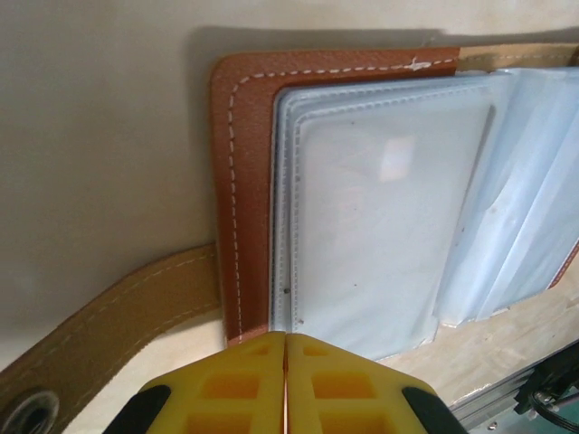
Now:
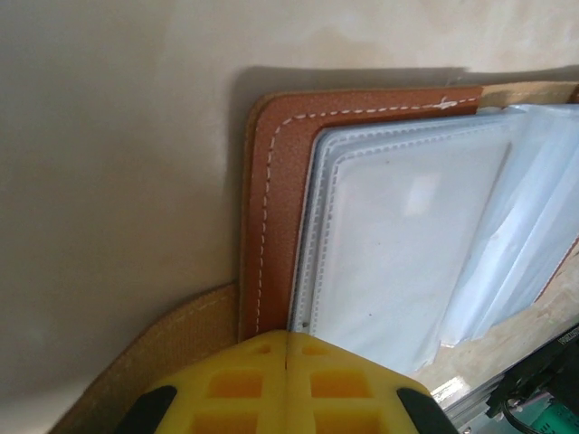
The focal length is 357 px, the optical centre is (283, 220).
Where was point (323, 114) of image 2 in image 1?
[282, 73]
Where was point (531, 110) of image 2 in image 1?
[521, 73]
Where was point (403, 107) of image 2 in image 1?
[370, 67]
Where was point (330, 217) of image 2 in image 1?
[298, 179]
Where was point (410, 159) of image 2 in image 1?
[377, 121]
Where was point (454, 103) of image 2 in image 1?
[427, 64]
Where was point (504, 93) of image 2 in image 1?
[489, 56]
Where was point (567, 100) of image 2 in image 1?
[567, 63]
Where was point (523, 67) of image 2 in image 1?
[511, 29]
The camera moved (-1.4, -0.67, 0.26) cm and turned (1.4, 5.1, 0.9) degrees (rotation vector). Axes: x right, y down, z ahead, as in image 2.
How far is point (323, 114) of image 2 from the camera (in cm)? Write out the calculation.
Same point in image 1: (282, 73)
Lens distortion: small
Without the rotation = (282, 73) rotated by (-1.4, -5.1, -0.9) degrees = (248, 83)
Shift in x = 248 - 323 = -75 px
Pixels from centre = 248 - 283 = -35 px
Depth = (focal length * move right - pixels from centre * move ahead) / shift = (357 * (-1.4) - (-35) * 0.26) / (-75) = (-499.8 - (-9.1)) / (-75) = -490.7 / (-75) = 6.5 cm
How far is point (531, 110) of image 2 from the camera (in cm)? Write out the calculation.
Same point in image 1: (521, 73)
Lens distortion: small
Without the rotation = (521, 73) rotated by (-1.4, -5.1, -0.9) degrees = (474, 87)
Shift in x = 474 - 531 = -57 px
Pixels from centre = 474 - 283 = 191 px
Depth = (focal length * move right - pixels from centre * move ahead) / shift = (357 * (-1.4) - 191 * 0.26) / (-57) = (-499.8 - 49.66) / (-57) = -549.46 / (-57) = 9.6 cm
